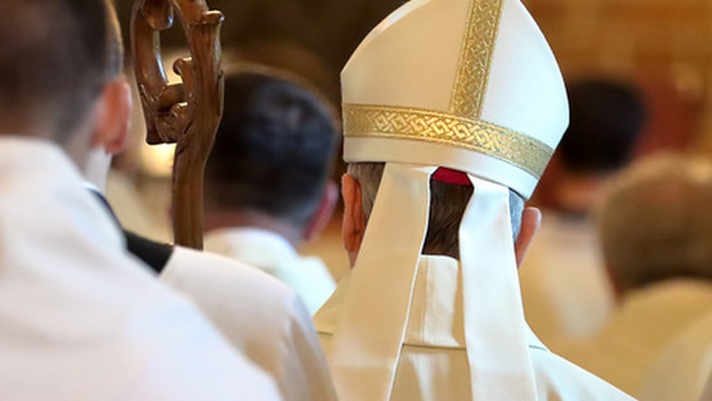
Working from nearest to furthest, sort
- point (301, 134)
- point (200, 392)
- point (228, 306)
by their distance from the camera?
point (200, 392)
point (228, 306)
point (301, 134)

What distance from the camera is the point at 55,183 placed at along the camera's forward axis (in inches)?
153

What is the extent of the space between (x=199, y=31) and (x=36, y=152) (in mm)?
1508

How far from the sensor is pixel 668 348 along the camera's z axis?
9.35m

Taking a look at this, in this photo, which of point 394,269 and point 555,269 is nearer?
point 394,269

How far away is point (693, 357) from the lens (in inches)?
354

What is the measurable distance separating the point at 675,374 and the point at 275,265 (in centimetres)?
198

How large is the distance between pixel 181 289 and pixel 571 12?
41.1ft

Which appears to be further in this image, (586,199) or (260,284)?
(586,199)

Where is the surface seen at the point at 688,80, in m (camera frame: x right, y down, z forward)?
(1.42, -0.51, 17.17)

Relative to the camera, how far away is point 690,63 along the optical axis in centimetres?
1730

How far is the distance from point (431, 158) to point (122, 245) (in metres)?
1.39

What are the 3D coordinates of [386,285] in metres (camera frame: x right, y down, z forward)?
(0.04, 0.11, 5.39)

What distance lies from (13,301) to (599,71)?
13218 mm

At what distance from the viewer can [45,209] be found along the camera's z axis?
3.85 meters

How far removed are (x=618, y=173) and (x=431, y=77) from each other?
6.86 m

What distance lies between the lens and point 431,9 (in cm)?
574

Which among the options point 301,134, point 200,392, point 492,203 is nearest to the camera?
point 200,392

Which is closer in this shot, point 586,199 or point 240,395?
point 240,395

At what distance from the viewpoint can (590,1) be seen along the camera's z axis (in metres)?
17.2

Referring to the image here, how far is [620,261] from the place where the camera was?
397 inches

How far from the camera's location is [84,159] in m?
4.22

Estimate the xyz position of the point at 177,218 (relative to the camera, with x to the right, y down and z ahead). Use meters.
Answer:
(-0.25, 0.03, 5.73)
